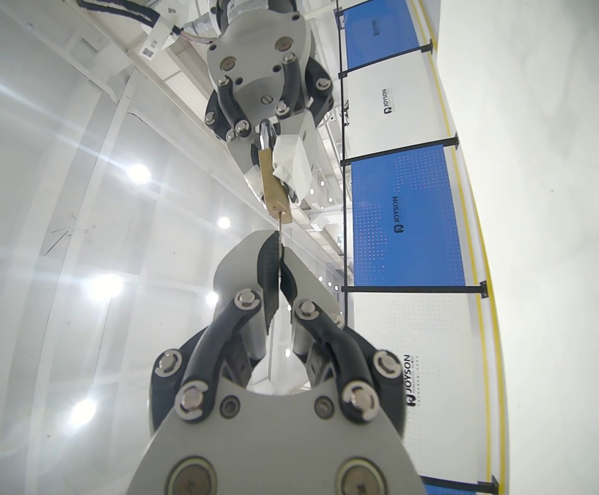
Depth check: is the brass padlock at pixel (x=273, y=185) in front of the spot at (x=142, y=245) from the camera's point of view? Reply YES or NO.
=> YES
